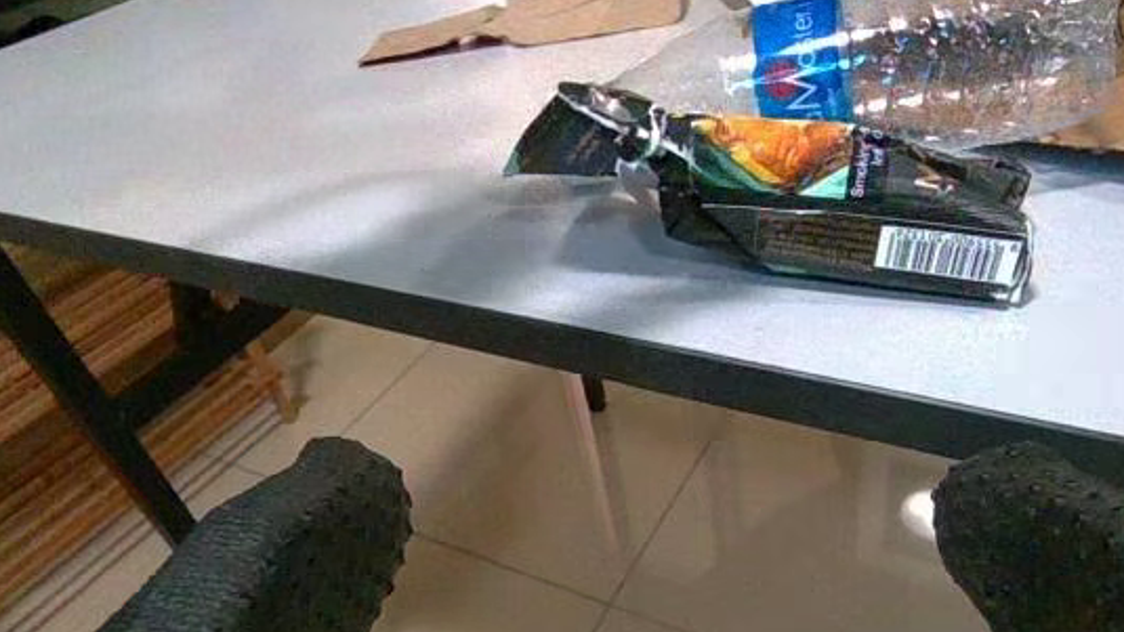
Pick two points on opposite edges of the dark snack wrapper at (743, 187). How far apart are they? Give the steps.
Physical size ≈ 12.6 cm
Endpoints: (513, 153), (1030, 231)
Size in pixels = √((1030 − 513)² + (231 − 153)²) = 523 px
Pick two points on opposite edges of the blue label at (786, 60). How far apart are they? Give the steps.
Physical size ≈ 2.3 cm
Endpoints: (756, 64), (842, 55)
Size in pixels = √((842 − 756)² + (64 − 55)²) = 86 px
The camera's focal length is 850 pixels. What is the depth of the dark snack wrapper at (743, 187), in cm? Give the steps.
Distance = focal length × physical size ÷ size in pixels = 850 × 12.6 ÷ 523 = 20.5 cm
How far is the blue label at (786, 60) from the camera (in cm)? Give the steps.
Distance = focal length × physical size ÷ size in pixels = 850 × 2.3 ÷ 86 = 22.7 cm
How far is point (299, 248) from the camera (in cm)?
28.5
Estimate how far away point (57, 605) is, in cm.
114.5
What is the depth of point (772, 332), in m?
0.204
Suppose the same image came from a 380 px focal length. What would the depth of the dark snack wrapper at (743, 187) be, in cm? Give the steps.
Distance = focal length × physical size ÷ size in pixels = 380 × 12.6 ÷ 523 = 9.2 cm
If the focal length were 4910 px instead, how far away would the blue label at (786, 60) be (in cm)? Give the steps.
Distance = focal length × physical size ÷ size in pixels = 4910 × 2.3 ÷ 86 = 131.3 cm
